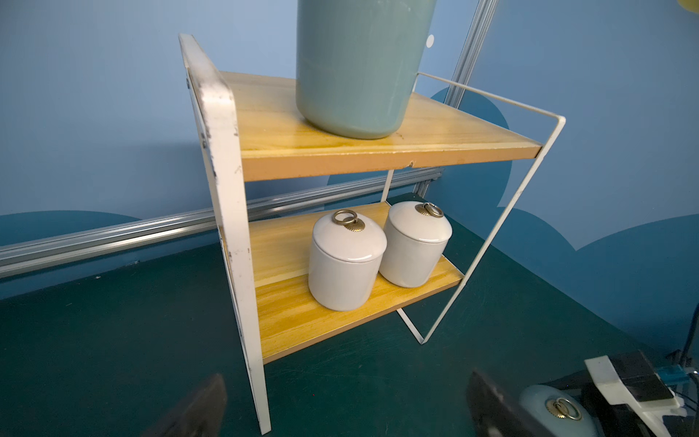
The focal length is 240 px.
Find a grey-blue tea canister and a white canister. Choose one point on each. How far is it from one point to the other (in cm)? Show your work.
Grey-blue tea canister: pixel (360, 40), depth ≈ 11.7 cm
White canister: pixel (348, 246), depth ≈ 21.8 cm
Offset across the image ≈ 9.9 cm
Depth offset = 21.8 - 11.7 = 10.1 cm
Straight-line distance = √(offset across the image² + depth offset²) = √(9.9² + 10.1²) = 14.1 cm
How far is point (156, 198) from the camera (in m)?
0.436
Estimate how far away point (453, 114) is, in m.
0.271
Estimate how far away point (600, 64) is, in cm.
50.8
